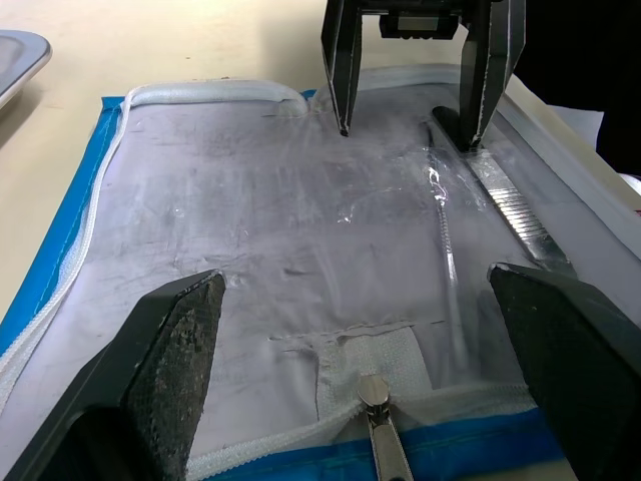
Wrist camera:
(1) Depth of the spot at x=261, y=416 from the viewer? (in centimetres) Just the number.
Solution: 8.8
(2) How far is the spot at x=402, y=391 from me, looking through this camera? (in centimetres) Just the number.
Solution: 8.9
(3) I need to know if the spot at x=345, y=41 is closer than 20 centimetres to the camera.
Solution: Yes.
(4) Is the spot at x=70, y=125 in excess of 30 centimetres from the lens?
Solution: No.
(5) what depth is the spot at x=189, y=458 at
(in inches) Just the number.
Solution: 3.2
